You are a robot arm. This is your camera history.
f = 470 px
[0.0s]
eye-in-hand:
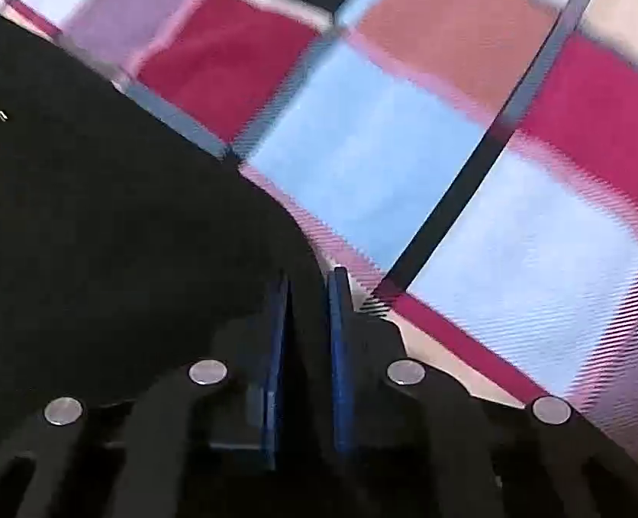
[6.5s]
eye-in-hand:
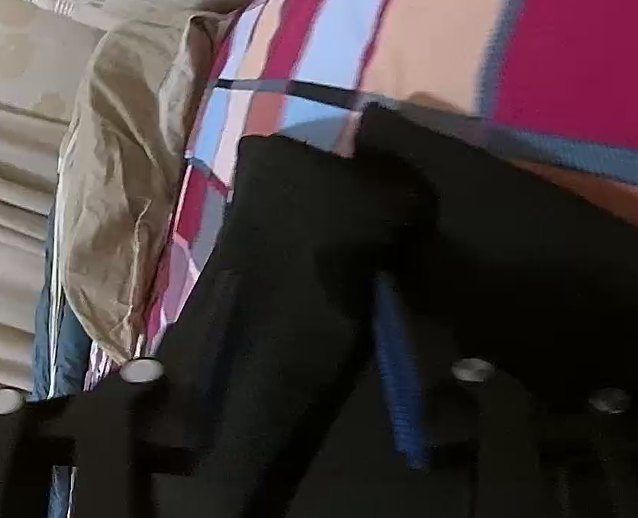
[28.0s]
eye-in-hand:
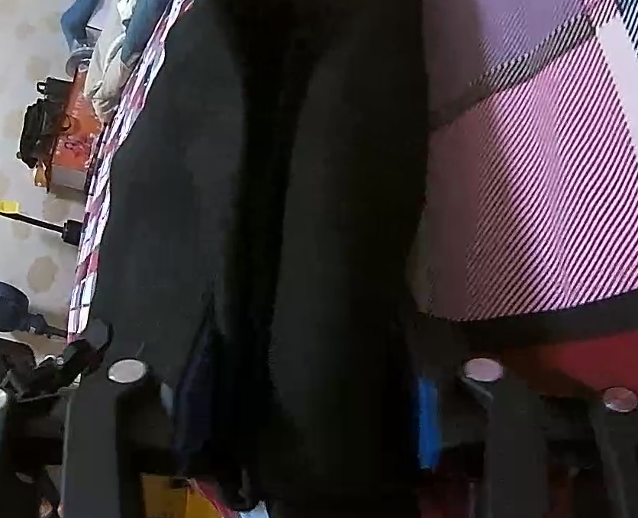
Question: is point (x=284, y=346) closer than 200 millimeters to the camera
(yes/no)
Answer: Yes

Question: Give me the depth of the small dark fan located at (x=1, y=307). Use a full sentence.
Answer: In camera coordinates, the small dark fan located at (x=1, y=307) has a depth of 1750 millimeters.

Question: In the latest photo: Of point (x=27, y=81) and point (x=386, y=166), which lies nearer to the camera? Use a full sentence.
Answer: In the depth comparison of point (x=27, y=81) and point (x=386, y=166), the closer one is point (x=386, y=166).

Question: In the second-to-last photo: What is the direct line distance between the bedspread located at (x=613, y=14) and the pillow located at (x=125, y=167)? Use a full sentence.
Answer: The distance of the bedspread located at (x=613, y=14) from the pillow located at (x=125, y=167) is about 411 millimeters.

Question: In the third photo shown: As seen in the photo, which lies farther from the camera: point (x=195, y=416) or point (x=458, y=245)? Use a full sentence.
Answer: Of the two, point (x=195, y=416) and point (x=458, y=245), the farther is point (x=458, y=245).

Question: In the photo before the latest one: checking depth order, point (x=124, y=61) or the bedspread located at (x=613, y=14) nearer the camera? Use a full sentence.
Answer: Checking point (x=124, y=61) against the bedspread located at (x=613, y=14), the one with less depth is the bedspread located at (x=613, y=14).

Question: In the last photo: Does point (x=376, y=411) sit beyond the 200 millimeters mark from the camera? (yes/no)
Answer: No

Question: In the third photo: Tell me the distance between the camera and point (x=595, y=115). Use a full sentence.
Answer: The photo places point (x=595, y=115) at a depth of 87 millimeters.

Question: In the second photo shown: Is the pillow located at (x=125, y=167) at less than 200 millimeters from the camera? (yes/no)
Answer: No

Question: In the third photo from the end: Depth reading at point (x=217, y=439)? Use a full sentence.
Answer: The camera's distance to point (x=217, y=439) comes out to 70 millimeters.

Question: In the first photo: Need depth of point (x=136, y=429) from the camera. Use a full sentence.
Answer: Along the camera's viewing axis, point (x=136, y=429) is 67 millimeters out.

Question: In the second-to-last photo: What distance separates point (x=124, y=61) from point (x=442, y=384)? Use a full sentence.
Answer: Point (x=442, y=384) lies at a distance from point (x=124, y=61) of about 403 millimeters.

